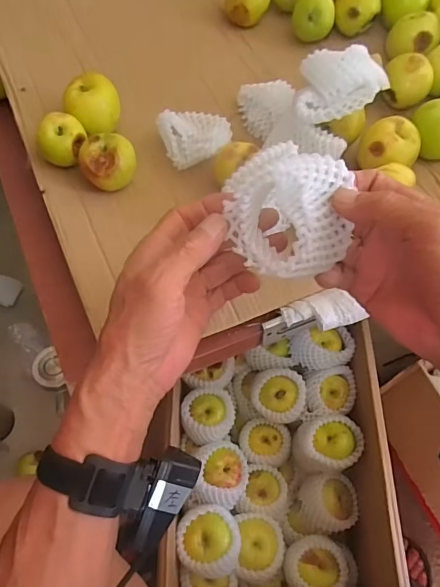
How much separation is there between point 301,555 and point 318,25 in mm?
705

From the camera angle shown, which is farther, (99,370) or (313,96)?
(313,96)

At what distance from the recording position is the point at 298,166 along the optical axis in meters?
0.29

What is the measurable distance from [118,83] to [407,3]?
39.8 centimetres

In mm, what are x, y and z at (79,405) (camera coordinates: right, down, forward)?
(-89, 71, 283)

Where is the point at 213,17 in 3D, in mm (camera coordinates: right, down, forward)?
(-10, -396, 709)

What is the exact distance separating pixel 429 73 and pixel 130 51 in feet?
1.26

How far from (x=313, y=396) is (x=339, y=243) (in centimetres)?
37.3

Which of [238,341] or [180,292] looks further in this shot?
[238,341]

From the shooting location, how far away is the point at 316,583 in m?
0.56

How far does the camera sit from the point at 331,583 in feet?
1.84

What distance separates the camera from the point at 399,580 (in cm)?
49.0

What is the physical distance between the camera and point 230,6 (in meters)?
0.68

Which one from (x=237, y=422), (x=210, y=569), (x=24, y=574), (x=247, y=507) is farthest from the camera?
(x=237, y=422)

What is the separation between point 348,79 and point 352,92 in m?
0.01

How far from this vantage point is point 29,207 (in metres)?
0.56

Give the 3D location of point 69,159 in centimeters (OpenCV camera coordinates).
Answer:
(-16.4, -14.3, 51.3)

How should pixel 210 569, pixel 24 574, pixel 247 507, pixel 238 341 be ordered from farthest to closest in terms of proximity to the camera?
1. pixel 247 507
2. pixel 210 569
3. pixel 238 341
4. pixel 24 574

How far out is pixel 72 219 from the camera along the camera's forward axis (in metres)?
0.50

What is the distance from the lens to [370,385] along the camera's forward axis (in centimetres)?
61.1

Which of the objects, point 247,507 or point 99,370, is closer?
point 99,370

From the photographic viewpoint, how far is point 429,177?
0.56 m

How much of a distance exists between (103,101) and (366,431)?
0.52 meters
